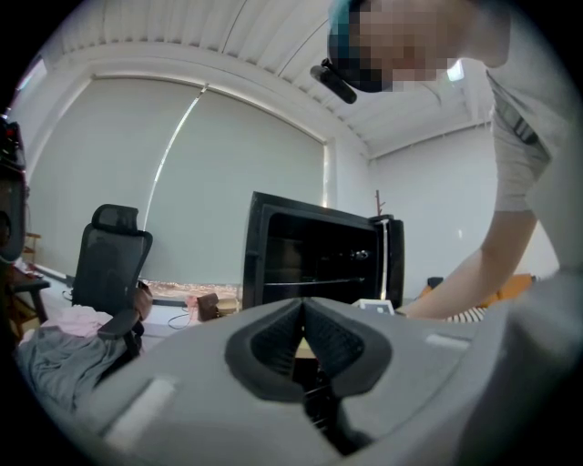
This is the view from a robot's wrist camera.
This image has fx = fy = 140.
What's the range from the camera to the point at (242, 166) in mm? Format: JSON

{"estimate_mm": 1130}

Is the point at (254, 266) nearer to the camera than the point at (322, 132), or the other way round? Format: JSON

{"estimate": "point at (254, 266)"}

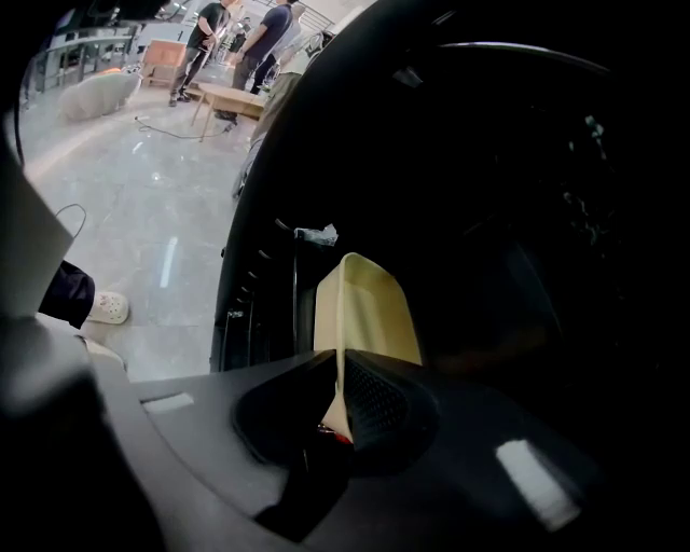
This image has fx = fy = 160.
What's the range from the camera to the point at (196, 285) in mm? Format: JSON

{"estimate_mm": 574}

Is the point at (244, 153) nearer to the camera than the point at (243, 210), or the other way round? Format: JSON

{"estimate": "point at (243, 210)"}

